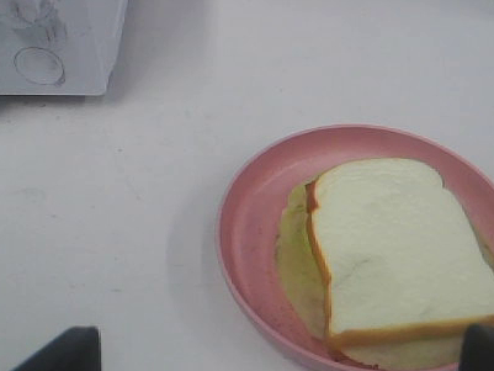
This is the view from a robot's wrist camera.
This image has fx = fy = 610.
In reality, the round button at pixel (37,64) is 36 mm wide.
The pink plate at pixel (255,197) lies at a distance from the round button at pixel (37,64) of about 201 mm.
